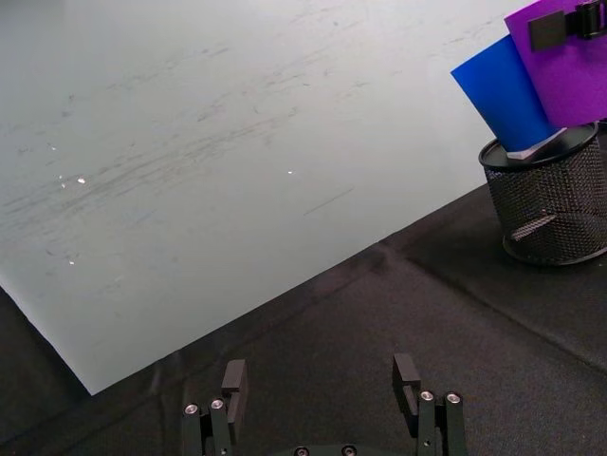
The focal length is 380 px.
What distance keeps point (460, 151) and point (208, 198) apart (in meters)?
0.552

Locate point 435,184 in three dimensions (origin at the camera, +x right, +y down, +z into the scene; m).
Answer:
(0.291, -0.083, 0.828)

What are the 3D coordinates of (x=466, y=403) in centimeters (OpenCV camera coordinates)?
(10.6, 11.9, 24.3)

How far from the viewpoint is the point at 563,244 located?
0.295 m

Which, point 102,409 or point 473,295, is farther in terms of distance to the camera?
point 102,409

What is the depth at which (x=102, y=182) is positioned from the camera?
605mm

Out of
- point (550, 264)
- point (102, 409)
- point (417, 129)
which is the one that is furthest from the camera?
point (417, 129)

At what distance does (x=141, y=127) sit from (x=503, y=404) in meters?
0.597

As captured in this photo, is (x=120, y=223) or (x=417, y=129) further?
(x=417, y=129)

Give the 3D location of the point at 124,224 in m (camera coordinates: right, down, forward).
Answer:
(-0.307, 0.004, 0.634)

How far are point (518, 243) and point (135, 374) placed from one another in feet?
1.346

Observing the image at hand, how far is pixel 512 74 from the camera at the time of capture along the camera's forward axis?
26.6cm

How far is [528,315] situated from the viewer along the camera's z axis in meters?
0.285

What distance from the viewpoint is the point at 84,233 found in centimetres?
61.7

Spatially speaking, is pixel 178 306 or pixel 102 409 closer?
pixel 102 409

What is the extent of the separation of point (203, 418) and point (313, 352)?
0.206m

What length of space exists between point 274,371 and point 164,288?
425 millimetres

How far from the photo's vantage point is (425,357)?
0.287 meters

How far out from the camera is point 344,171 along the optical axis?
744mm

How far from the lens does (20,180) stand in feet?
1.857

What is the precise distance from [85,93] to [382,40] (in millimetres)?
515

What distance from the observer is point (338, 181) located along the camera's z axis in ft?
2.445

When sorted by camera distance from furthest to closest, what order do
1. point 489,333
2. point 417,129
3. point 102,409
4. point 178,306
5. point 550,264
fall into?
point 417,129, point 178,306, point 102,409, point 550,264, point 489,333
